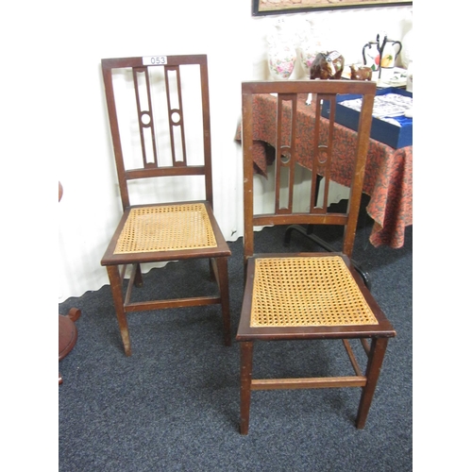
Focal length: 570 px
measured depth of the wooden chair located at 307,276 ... 5.6 ft
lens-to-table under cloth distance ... 6.1 ft
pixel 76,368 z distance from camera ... 6.4 ft
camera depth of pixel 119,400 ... 6.0 ft
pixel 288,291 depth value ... 5.4 ft
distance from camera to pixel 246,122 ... 5.3 ft
